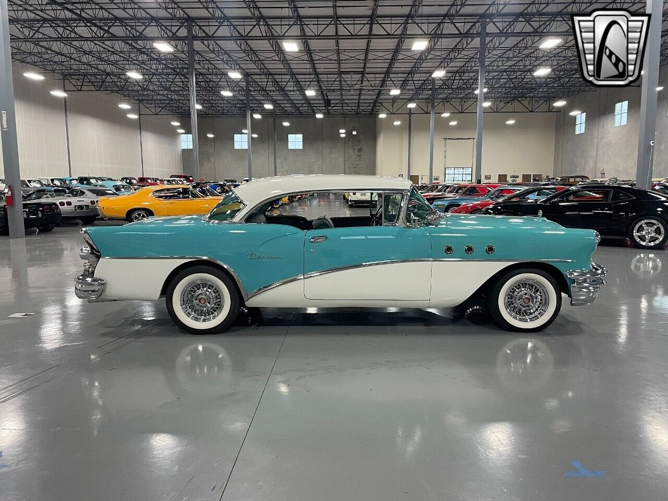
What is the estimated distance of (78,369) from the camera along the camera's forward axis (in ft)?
12.7

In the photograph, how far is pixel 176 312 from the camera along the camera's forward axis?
469 centimetres

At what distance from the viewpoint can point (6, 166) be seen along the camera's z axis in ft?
39.4

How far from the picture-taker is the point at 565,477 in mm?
2428

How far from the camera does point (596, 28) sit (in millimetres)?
8859

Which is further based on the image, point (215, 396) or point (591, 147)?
point (591, 147)

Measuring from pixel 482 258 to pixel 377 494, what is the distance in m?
2.80

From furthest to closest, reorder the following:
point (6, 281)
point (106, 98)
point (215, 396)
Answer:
1. point (106, 98)
2. point (6, 281)
3. point (215, 396)

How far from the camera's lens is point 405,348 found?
4.30 meters

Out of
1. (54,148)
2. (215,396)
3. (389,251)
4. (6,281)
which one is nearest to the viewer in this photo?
(215,396)

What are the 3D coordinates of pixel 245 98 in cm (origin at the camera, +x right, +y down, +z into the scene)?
(-773, -1321, 3981)

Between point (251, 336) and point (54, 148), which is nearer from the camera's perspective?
point (251, 336)

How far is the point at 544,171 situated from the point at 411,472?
141ft

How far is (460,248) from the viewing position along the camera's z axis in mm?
4508

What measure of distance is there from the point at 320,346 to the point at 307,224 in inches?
54.8

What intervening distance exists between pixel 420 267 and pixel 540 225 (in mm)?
1475

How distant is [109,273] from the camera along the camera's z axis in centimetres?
461

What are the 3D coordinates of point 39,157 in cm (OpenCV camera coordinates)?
(-1877, -590, 2922)

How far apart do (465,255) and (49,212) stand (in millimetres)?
13990

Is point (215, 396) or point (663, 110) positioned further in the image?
point (663, 110)

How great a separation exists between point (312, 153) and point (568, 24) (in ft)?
100

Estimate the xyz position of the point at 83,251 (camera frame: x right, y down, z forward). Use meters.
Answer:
(-2.61, 0.01, 4.77)

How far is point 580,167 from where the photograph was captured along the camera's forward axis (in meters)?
35.6
